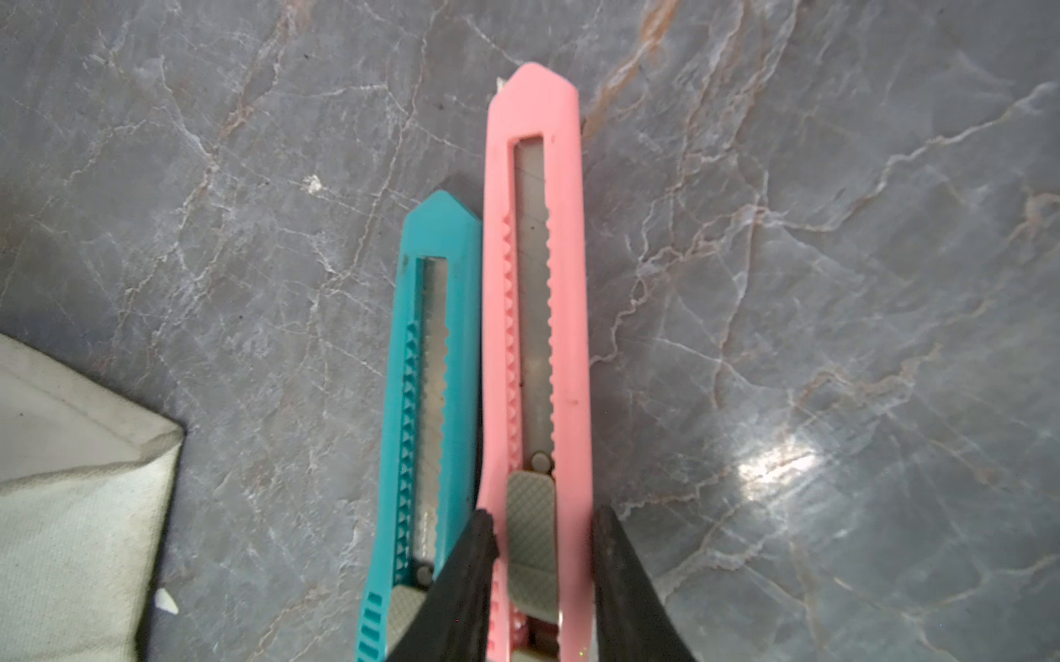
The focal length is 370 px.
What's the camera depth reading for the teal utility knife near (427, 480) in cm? Depth: 9.9 centimeters.
